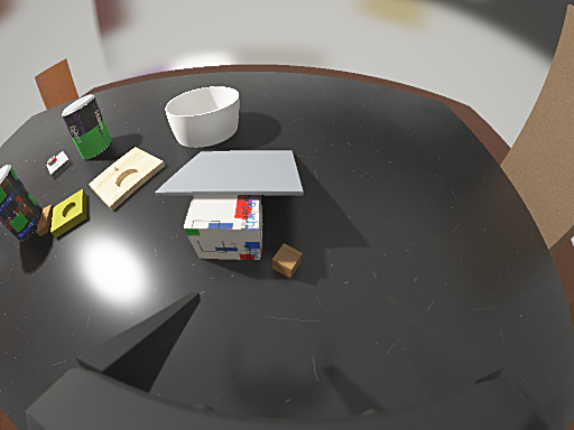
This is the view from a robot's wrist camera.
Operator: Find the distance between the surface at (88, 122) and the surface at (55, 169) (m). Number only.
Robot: 0.132
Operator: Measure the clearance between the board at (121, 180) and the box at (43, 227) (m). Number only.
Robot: 0.084
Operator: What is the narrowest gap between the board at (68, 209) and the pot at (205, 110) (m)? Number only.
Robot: 0.176
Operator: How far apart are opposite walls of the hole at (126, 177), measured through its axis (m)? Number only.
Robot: 0.040
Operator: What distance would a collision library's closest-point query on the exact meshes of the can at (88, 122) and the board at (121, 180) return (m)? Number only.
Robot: 0.082
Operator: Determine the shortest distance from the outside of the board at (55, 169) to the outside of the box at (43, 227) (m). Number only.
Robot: 0.106
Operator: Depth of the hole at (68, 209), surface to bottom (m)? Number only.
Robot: 0.008
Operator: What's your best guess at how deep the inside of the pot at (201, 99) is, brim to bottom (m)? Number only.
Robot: 0.054
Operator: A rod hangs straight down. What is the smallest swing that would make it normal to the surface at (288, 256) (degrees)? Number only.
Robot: 0
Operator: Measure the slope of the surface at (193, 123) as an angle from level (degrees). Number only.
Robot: 87
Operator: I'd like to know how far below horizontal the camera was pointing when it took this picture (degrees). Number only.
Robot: 51
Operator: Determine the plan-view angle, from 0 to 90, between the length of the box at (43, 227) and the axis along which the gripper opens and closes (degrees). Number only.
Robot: 63
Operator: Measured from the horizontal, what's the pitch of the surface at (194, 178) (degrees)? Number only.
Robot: 22
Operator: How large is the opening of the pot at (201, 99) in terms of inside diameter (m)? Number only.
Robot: 0.121
